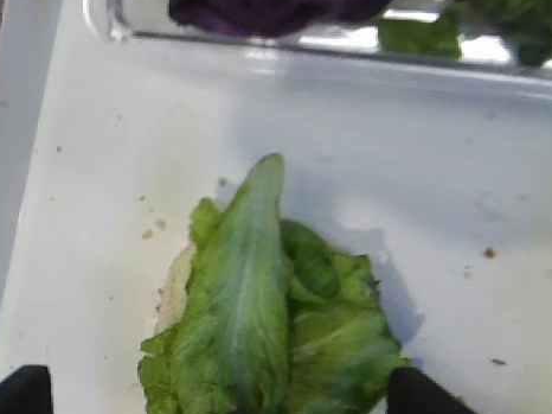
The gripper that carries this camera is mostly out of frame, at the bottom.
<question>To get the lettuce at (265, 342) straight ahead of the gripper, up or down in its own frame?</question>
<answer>Down</answer>
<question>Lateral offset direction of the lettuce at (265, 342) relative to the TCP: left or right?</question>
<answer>Right</answer>
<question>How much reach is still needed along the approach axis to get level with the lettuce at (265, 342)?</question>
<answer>73 millimeters</answer>
